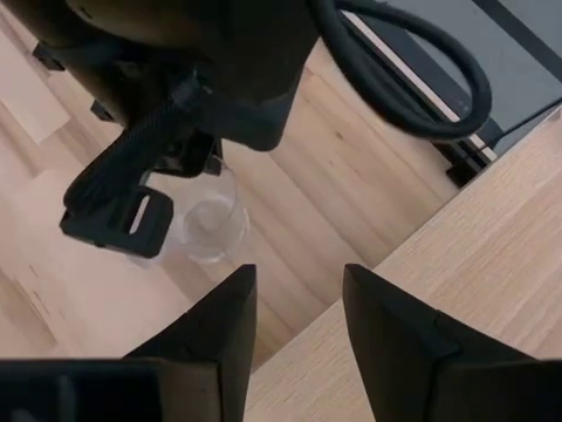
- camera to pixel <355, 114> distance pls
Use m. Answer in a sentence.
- Pixel <355, 114> appears at a camera distance of 0.383 metres.
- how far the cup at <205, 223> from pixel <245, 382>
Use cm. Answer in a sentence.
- Between the cup at <205, 223> and pixel <245, 382>, the distance is 27.9 centimetres.
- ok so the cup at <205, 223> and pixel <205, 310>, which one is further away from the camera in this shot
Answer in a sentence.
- Of the cup at <205, 223> and pixel <205, 310>, the one with the larger depth is the cup at <205, 223>.
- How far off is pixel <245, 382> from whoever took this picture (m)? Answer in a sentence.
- The camera is separated from pixel <245, 382> by 0.083 metres.
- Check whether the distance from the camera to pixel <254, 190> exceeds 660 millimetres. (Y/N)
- N
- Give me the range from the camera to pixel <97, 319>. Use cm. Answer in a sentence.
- The z-distance from the camera to pixel <97, 319> is 33.2 centimetres.
